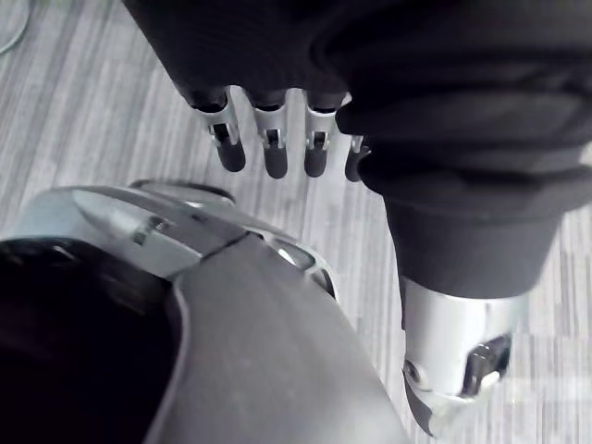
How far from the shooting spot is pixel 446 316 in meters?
0.105

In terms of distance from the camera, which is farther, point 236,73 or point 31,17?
point 31,17

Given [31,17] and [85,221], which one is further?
[31,17]

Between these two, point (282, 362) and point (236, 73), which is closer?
point (236, 73)

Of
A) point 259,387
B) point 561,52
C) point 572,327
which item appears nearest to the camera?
point 561,52

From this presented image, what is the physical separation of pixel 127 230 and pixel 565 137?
21.4 centimetres

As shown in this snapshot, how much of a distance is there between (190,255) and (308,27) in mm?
147

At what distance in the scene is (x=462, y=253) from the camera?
65mm

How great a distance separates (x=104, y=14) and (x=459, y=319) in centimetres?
84.7

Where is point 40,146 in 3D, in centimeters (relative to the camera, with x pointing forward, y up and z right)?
(52.6, 16.1, -50.5)

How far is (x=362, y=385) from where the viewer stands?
14.3 cm

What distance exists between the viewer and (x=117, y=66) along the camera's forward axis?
57.8 cm

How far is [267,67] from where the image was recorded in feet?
0.267

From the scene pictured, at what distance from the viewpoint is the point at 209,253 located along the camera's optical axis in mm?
176

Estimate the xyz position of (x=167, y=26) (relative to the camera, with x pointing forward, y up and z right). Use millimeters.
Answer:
(73, 54, -36)

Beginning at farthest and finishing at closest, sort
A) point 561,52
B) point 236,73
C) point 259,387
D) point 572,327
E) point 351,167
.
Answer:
point 572,327 > point 351,167 > point 259,387 > point 236,73 > point 561,52

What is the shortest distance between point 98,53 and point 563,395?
1.370 m

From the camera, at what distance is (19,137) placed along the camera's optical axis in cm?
52.1

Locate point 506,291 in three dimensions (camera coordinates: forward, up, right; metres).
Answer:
(0.091, -0.019, 0.065)

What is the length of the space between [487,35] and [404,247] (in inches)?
2.24

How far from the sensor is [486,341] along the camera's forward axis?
0.344ft

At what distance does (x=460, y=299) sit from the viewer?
98 mm

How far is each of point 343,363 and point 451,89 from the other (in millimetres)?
134
